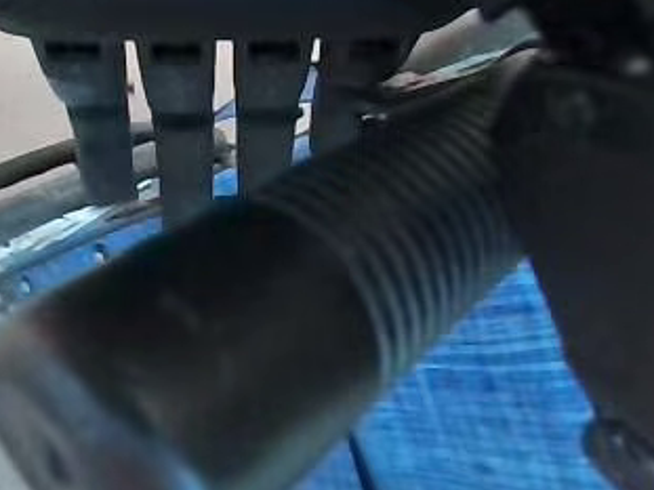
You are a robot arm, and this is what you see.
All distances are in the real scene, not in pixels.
A straight line from pixel <474, 133> to pixel <598, 68> would be 2.2cm long.
Pixel <432, 186> is at a depth of 7.5cm.
Pixel <455, 297> has a depth from the camera of 7.5cm.
The estimated depth of pixel <474, 133> from the camera is 8.0cm.
